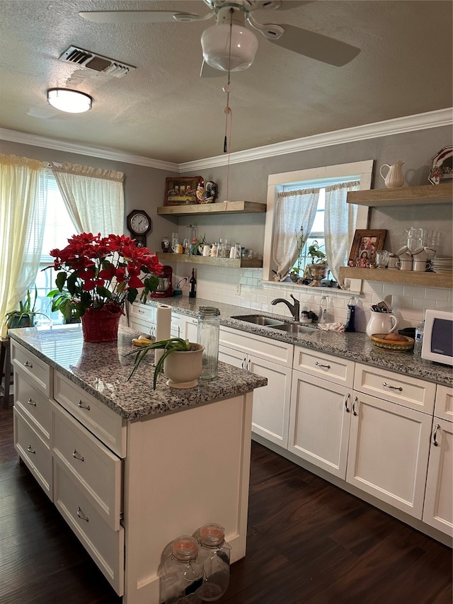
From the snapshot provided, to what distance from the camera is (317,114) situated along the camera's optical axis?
2891 millimetres

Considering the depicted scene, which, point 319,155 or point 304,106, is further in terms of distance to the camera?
point 319,155

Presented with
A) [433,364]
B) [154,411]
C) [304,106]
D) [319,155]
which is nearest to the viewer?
[154,411]

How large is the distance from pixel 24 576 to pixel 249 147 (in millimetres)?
3559

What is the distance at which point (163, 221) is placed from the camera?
5055 millimetres

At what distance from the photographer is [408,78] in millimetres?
2217

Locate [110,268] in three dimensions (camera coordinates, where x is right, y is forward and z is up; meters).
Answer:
(-0.61, 2.22, 0.18)

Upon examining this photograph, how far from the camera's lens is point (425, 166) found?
9.21ft

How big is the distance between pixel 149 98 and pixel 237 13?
1.51m

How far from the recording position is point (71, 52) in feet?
7.07

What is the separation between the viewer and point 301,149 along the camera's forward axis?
3627mm

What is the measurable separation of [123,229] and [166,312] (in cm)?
301

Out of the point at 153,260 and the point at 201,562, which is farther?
the point at 153,260

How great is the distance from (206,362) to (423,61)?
1777 mm

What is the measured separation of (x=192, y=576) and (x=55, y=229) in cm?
357

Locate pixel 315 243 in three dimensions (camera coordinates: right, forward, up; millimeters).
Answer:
(785, 3725, 513)

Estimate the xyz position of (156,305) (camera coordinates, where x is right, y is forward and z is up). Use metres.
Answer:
(-0.72, 4.36, -0.04)

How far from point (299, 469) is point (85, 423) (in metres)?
1.73

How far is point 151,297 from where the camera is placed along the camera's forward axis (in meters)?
4.70

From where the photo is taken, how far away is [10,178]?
12.8ft

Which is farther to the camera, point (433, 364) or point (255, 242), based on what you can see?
point (255, 242)

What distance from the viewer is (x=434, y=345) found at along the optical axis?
7.52 ft

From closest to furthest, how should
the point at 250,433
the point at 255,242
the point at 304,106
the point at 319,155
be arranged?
the point at 250,433 < the point at 304,106 < the point at 319,155 < the point at 255,242
